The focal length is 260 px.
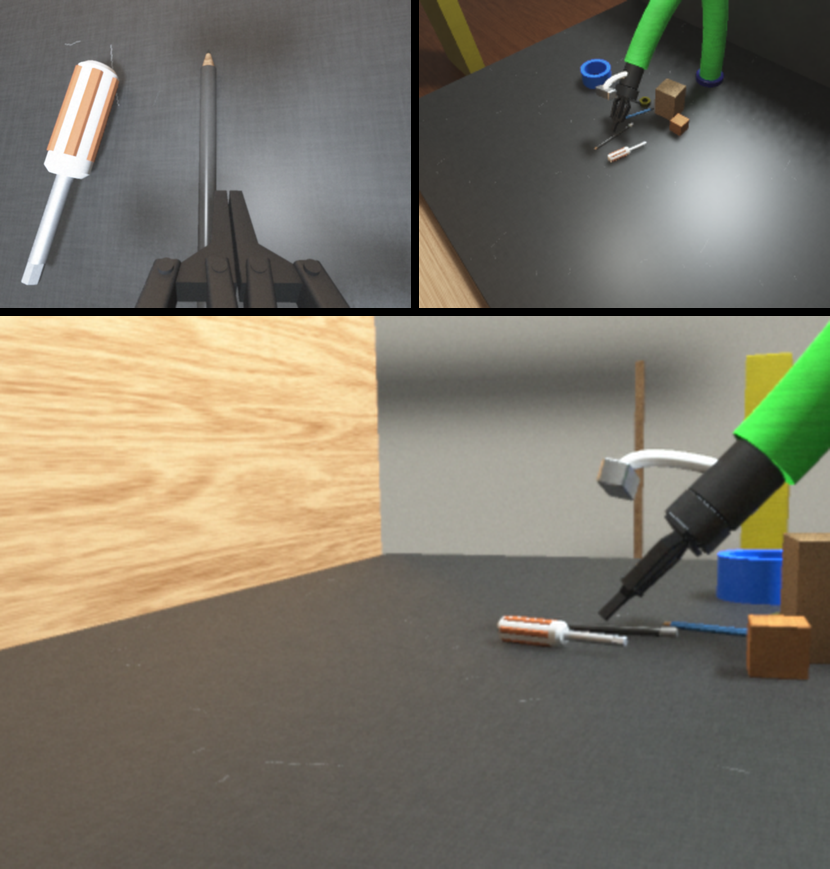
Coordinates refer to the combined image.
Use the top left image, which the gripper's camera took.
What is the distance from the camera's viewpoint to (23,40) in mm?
186

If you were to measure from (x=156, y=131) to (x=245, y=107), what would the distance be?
49 mm

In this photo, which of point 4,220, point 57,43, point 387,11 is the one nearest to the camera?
point 387,11

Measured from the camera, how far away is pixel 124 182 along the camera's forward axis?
140mm

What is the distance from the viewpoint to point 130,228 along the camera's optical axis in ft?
0.44

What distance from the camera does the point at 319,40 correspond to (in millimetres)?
129

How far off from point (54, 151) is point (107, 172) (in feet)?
0.09

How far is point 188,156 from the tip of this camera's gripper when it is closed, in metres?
0.03

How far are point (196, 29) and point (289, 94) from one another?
6.6 cm

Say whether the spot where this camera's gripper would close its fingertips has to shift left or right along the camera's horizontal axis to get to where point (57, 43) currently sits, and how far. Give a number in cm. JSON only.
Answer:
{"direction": "left", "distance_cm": 10.9}

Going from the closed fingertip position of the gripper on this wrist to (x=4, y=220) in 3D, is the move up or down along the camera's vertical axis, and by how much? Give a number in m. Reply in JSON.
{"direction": "down", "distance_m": 0.021}

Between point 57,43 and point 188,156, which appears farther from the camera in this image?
point 57,43

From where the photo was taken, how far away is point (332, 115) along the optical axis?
11.9 centimetres

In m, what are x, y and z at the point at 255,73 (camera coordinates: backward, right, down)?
(-0.134, 0.025, -0.041)

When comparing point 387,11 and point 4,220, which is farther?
point 4,220

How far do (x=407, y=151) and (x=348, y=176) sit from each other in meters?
0.03

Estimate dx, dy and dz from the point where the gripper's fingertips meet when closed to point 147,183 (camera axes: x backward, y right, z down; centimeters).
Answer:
(-2.6, -4.0, -0.4)

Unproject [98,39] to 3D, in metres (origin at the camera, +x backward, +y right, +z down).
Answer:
(-0.167, -0.069, -0.073)

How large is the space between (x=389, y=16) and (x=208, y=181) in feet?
0.38

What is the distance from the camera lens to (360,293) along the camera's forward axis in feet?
0.33

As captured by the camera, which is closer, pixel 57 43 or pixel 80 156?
pixel 80 156

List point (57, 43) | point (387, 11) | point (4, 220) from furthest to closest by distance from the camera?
1. point (57, 43)
2. point (4, 220)
3. point (387, 11)

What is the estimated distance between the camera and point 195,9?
15.2 centimetres

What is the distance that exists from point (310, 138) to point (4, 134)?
0.19 metres

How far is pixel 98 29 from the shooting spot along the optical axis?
169 millimetres

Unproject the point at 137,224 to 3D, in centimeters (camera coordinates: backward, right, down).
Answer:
(-13.2, -3.4, 3.6)

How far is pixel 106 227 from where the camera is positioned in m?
0.14
